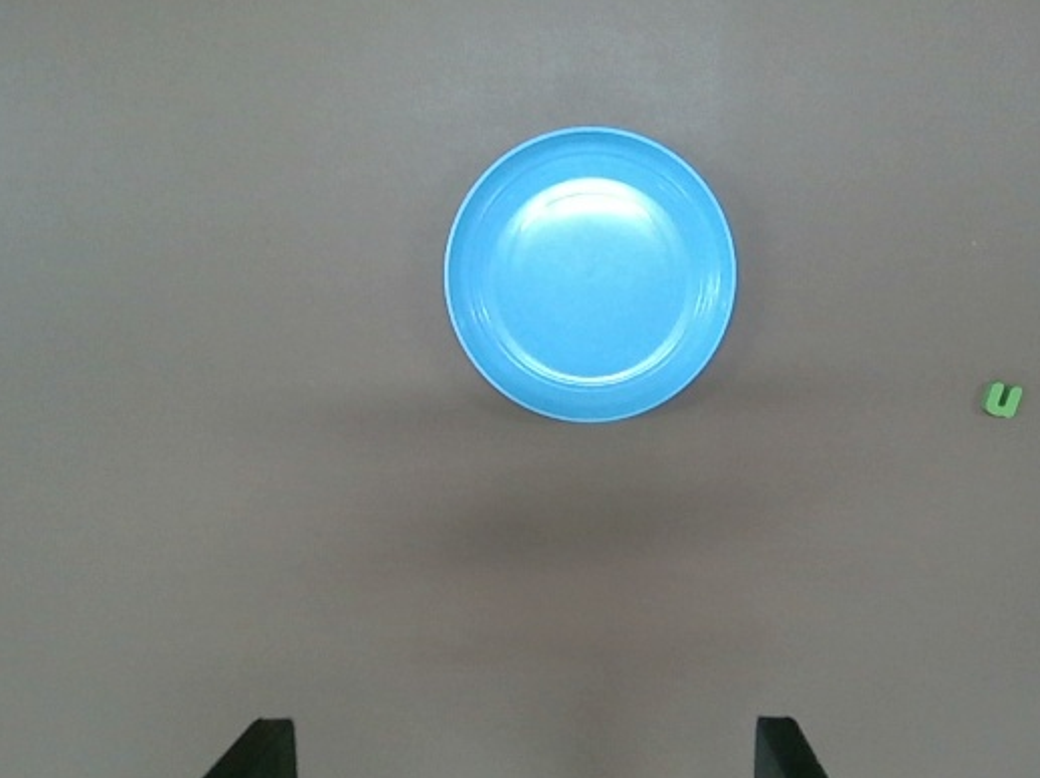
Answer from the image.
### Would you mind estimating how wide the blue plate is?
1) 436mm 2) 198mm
2

